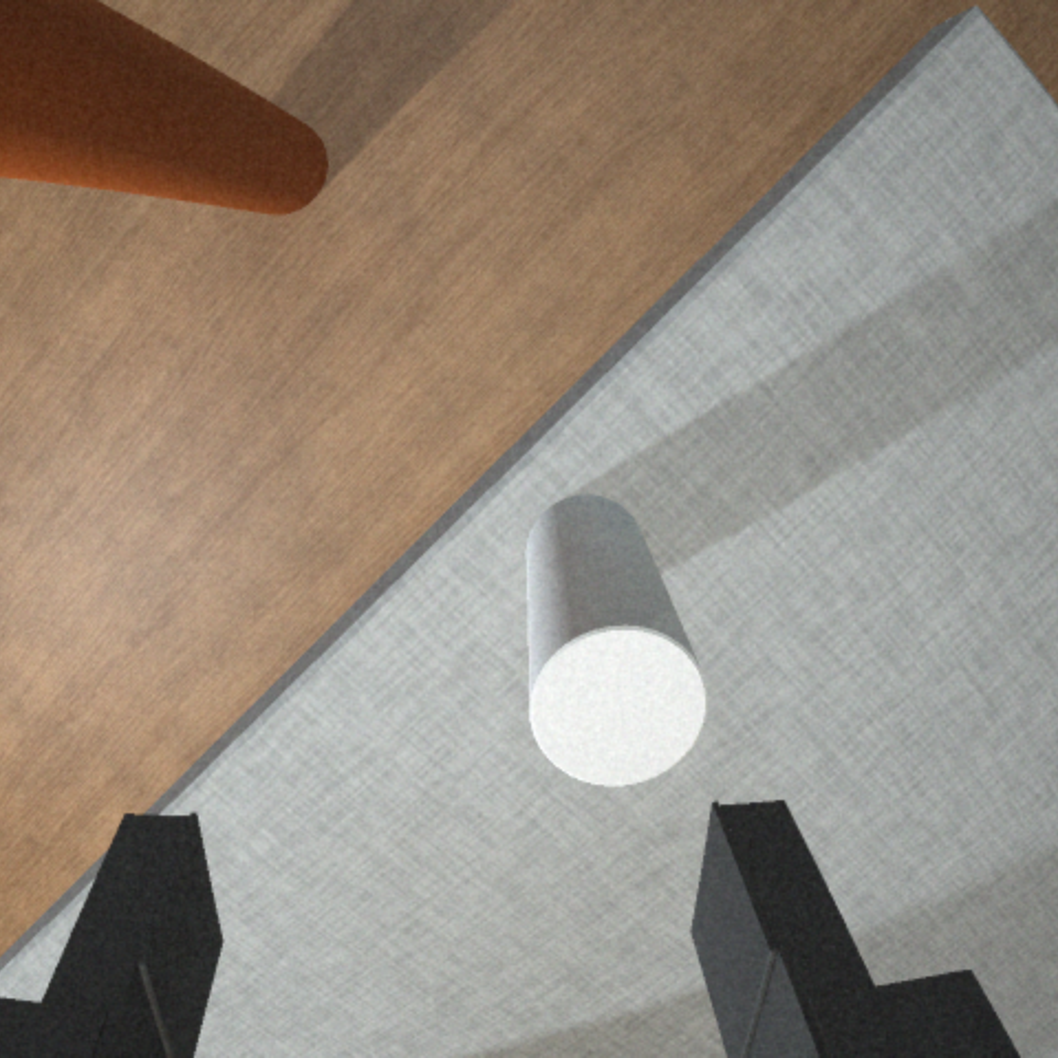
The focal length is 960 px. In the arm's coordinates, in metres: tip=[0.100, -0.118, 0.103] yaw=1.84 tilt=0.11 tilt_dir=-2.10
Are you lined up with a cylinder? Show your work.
Cylinder: at (607, 649)
Where the gripper would land: (485, 595)
Offset right in the image ≈ 0.020 m
Offset up in the image ≈ 0.021 m (measured in the arm's xy plane; from this camera angle, the point appears below the landing spot)
Image right, in the arm's axes = (cos(yaw), sin(yaw)) = (cos(1.84), sin(1.84)) = (-0.266, 0.964)
Image up, in the arm's axes = (-sin(yaw), cos(yaw)) = (-0.964, -0.266)
Move = offset right · image right + offset up · image up = 0.020 · (-0.266, 0.964) + 0.021 · (-0.964, -0.266) = (-0.026, 0.014) m
Goal = tip + move = (0.100, -0.118) + (-0.026, 0.014) = (0.074, -0.104) m
Length of the move = √((-0.026)² + 0.014²) = 0.030 m
Lined up (within 0.02 m)? 0.030 ≥ 0.02, so no
